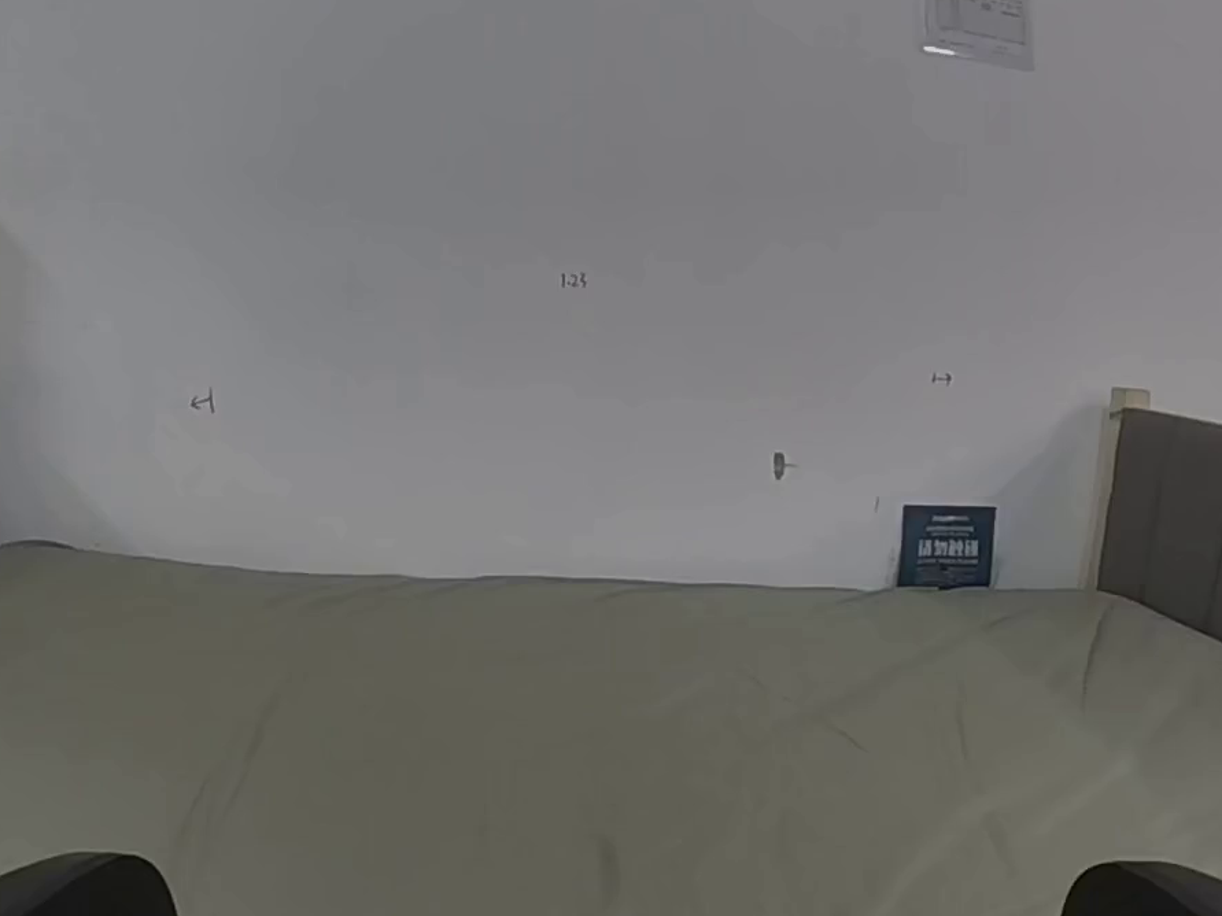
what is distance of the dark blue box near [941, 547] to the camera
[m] 1.260
